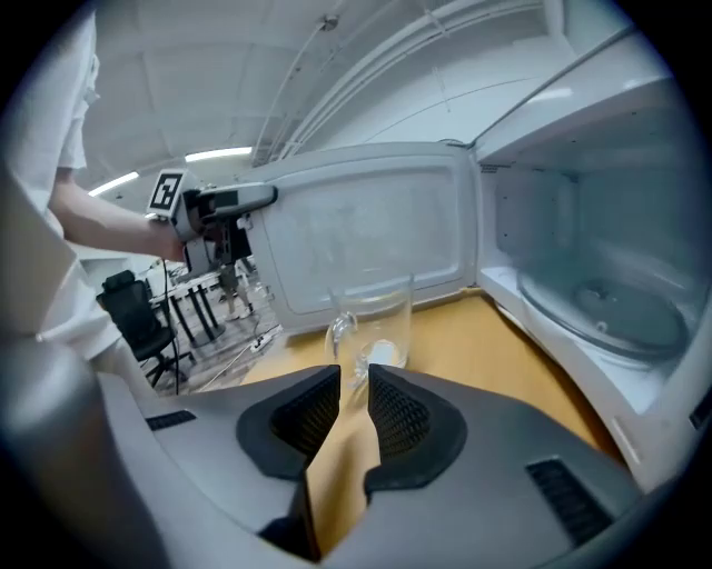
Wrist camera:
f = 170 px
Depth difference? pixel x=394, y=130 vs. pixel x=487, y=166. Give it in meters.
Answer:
1.490 m
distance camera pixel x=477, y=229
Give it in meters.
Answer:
0.235 m
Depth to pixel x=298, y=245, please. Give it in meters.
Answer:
0.229 m
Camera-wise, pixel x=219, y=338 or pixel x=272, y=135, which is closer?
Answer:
Pixel x=219, y=338
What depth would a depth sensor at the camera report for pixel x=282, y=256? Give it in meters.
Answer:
0.231 m
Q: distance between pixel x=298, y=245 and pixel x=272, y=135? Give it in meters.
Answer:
4.159 m
